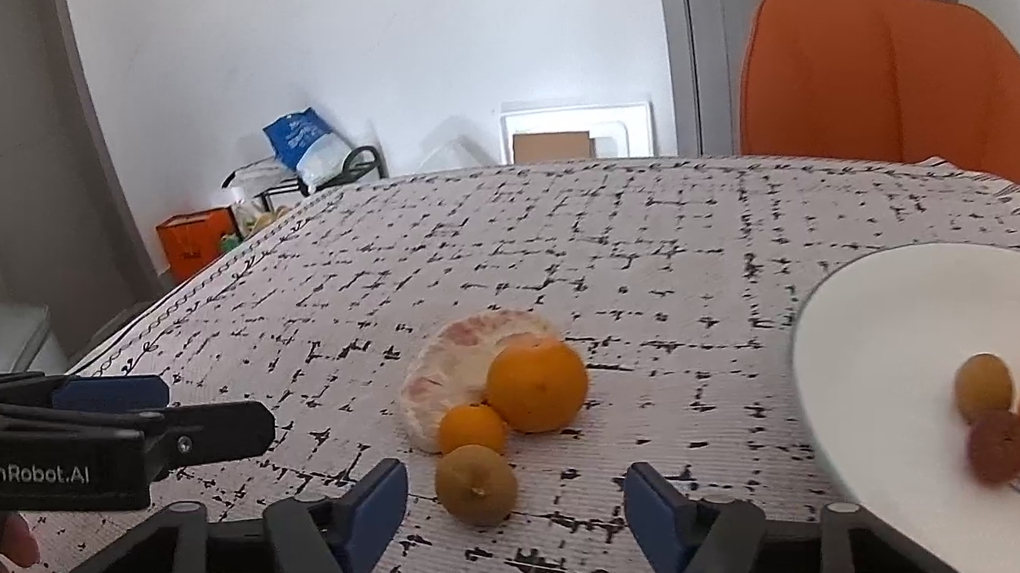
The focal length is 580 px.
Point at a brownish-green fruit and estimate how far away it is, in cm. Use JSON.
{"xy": [476, 485], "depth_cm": 18.0}
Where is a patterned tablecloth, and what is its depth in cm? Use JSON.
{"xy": [650, 227], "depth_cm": 35.8}
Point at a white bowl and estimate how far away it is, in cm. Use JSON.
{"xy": [883, 318], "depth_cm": 20.2}
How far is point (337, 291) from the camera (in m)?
0.356
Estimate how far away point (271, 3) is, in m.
1.699
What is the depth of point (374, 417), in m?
0.249
